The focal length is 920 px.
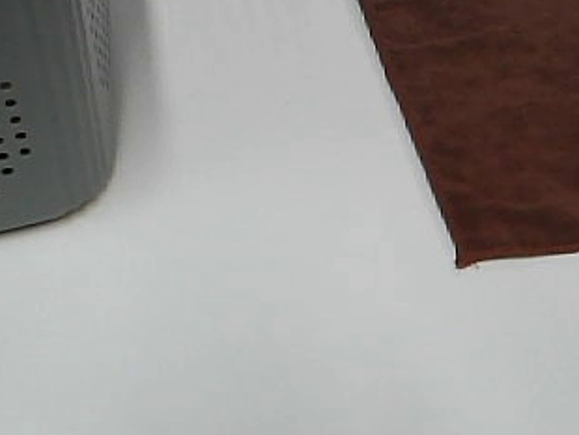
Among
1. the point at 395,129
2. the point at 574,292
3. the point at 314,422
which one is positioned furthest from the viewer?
the point at 395,129

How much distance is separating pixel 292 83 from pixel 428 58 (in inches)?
3.39

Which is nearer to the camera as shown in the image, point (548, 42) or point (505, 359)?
point (505, 359)

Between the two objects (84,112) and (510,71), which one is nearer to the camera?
(84,112)

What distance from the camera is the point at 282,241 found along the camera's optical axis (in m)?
0.47

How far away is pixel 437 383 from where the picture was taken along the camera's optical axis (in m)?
0.42

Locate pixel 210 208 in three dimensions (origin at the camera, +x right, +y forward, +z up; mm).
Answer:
(-42, 490, 5)

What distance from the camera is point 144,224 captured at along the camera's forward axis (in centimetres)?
48.2

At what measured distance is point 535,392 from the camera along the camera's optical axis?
1.365ft

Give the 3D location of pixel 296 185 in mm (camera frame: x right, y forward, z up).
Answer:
(4, 501, 17)

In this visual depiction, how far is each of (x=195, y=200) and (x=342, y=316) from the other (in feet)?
0.35

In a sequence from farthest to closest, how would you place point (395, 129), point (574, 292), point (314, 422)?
point (395, 129)
point (574, 292)
point (314, 422)

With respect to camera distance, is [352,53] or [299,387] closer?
[299,387]

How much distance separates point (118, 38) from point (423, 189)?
0.22 m

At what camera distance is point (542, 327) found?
0.44 metres

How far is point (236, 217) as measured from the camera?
485 millimetres

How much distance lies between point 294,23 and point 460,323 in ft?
0.81

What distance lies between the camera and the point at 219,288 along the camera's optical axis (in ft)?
1.49

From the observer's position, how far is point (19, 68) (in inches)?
15.52

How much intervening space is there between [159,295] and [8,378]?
8.0 centimetres

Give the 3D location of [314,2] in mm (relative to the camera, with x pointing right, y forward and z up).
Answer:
(17, 611, 142)

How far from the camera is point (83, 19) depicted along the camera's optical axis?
407 millimetres

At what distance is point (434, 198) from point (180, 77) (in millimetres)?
175
